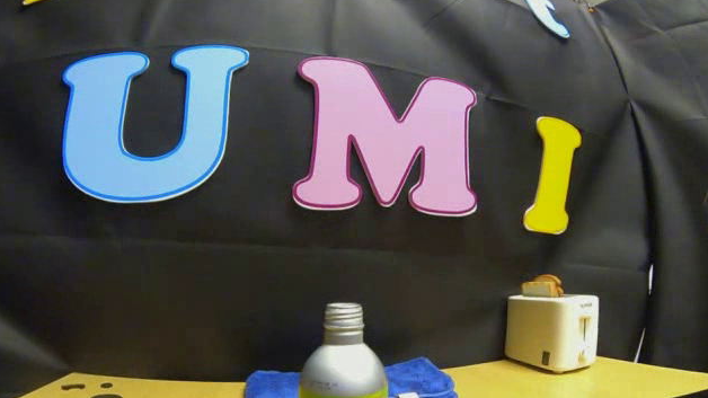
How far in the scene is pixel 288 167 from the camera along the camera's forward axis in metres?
0.579

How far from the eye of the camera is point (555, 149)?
0.820 meters

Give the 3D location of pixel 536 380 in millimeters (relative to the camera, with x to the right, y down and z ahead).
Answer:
(370, 369, 560)

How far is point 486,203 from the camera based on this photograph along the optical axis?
2.353 feet

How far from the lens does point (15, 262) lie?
1.364 feet

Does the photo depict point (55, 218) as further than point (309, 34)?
No

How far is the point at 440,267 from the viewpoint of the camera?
664 mm

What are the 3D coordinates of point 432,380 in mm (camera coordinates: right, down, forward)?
(135, 321, 510)

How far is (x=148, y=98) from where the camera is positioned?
520mm

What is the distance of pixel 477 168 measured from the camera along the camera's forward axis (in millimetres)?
719

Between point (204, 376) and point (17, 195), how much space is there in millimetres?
500

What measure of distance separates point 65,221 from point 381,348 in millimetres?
612

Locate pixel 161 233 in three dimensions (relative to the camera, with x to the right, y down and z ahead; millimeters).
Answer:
(-296, 51, 508)

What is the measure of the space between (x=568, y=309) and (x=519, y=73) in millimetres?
627

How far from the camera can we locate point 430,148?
26.13 inches

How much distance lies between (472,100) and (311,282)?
521mm

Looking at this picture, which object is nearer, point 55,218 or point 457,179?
point 55,218

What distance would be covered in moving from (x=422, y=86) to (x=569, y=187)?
49.6cm

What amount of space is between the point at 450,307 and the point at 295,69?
1.889 feet

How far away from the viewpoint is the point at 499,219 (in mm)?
728
